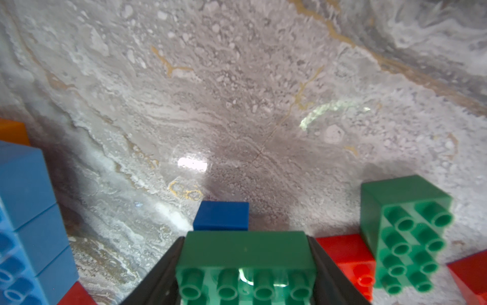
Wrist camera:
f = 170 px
[request] which way to nudge the arm for the small dark blue brick at (221, 215), left or right
[reply] left
[request] Do you know how far the fingertips are from the dark green plastic brick at (246, 263)? Roughly is fine. Write numbers in words.
[reply] two centimetres
[request] Up-down offset from the TCP line to the small dark blue brick at (221, 215), per the wrist camera? Roughly is fine. Write numbers in words.
[reply] one centimetre up
